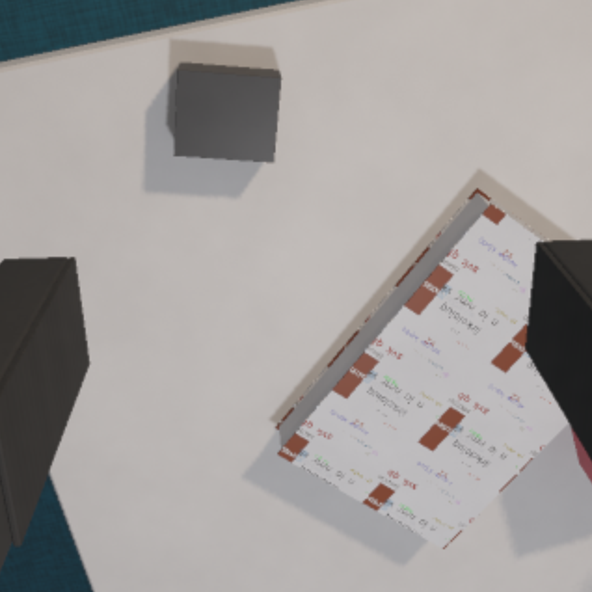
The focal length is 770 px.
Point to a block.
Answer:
(226, 112)

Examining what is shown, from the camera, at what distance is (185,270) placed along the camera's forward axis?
1.388ft

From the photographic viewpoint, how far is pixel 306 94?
15.13 inches

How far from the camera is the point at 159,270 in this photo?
42.2 centimetres

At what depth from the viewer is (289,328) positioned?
44.4 cm

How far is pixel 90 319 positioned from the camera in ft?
1.42

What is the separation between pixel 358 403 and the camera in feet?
1.44

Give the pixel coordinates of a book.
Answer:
(434, 384)

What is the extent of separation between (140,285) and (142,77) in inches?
4.52

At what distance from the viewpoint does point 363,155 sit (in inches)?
15.80

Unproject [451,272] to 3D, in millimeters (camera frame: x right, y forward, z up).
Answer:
(81, 407, 12)

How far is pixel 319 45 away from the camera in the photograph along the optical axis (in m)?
0.37

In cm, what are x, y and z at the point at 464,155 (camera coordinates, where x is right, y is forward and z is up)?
(8.9, 40.5, 7.4)
